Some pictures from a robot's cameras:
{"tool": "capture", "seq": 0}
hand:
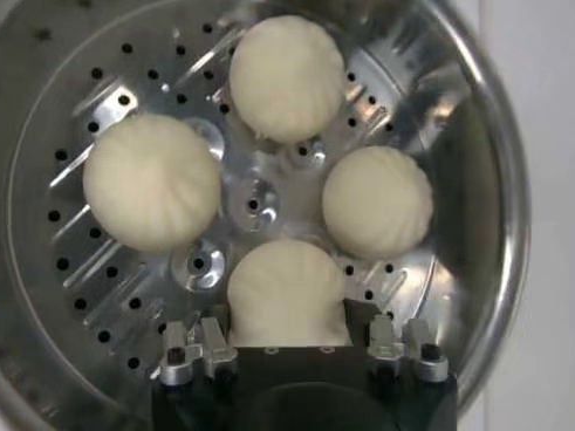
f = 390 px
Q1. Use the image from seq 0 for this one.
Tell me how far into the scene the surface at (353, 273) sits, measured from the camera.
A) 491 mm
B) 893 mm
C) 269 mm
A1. C)

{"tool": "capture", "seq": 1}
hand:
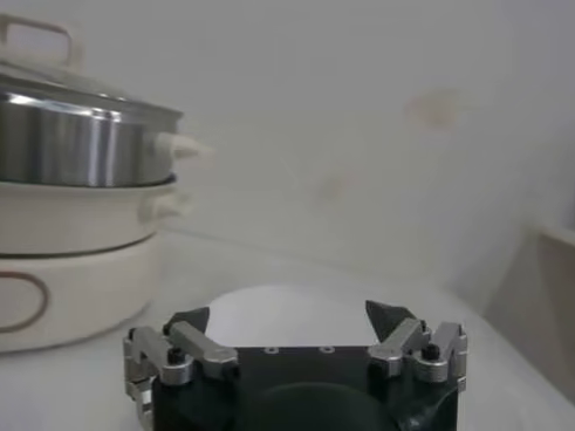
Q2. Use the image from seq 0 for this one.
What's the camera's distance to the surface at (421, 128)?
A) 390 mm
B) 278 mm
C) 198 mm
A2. B)

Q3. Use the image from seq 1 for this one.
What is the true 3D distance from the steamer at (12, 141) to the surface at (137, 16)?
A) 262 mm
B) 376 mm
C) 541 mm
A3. C)

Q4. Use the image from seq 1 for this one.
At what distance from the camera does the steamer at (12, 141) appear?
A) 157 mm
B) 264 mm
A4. B)

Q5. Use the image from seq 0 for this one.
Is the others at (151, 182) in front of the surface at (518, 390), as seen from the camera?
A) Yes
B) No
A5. A)

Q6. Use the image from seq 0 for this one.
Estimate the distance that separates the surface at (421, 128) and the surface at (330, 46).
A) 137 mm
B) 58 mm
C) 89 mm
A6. C)

